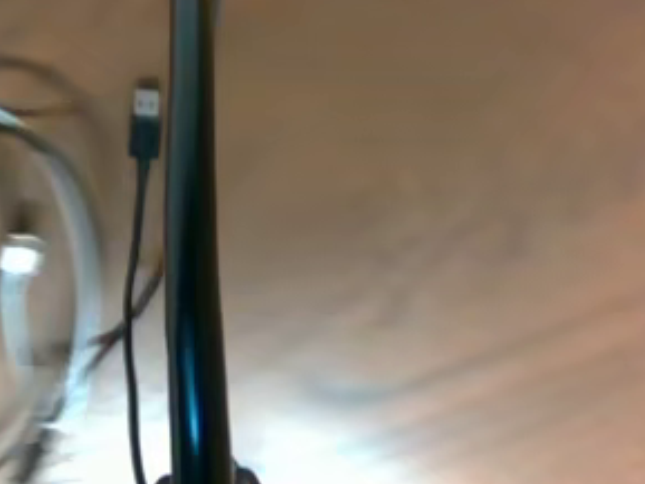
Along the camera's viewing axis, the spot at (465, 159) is 39.1 cm out.
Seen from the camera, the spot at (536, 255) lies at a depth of 40.6 cm.
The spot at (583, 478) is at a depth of 43.4 cm.
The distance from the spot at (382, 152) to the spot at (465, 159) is 4.3 cm.
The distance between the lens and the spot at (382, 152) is 38.2 cm.
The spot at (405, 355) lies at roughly 40.3 cm from the camera.
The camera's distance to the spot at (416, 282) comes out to 39.7 cm.
